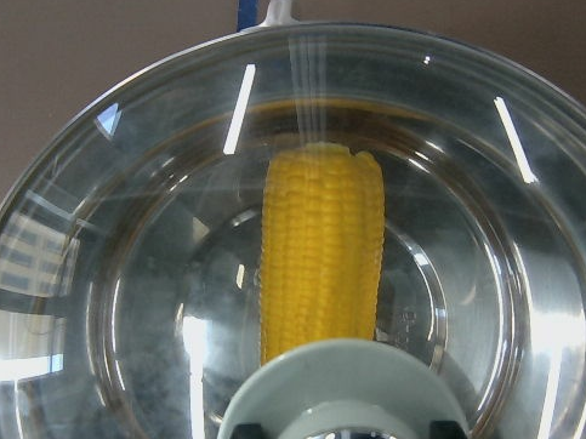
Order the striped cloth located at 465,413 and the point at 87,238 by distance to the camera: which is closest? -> Not visible.
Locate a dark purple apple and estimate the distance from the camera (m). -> Not found.
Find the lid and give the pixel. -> 494,258
